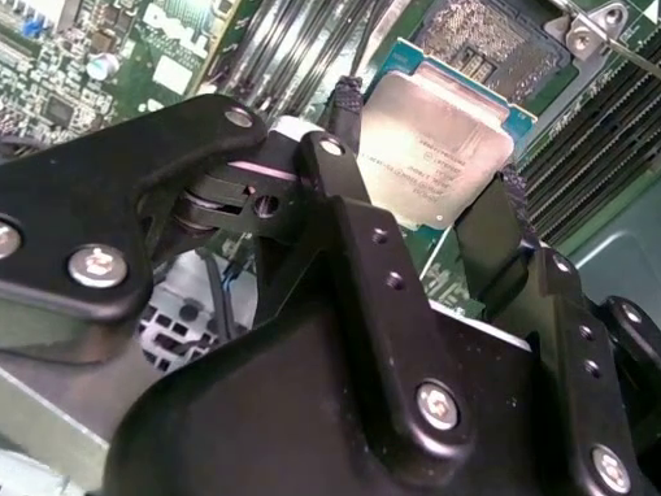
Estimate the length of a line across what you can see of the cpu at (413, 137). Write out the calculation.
True size ≈ 4.2 cm
Edge pixels: (363, 108), (487, 181)
Apparent size = √((487 - 363)² + (181 - 108)²) = 144 px
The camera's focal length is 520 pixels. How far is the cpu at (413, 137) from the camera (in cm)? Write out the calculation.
Depth = focal length × true size / apparent size = 520 × 4.2 / 144 = 15.2 cm
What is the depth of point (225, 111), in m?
0.104
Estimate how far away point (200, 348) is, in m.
0.284
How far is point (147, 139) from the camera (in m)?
0.086
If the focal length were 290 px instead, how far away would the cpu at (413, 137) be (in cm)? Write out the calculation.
Depth = focal length × true size / apparent size = 290 × 4.2 / 144 = 8.5 cm
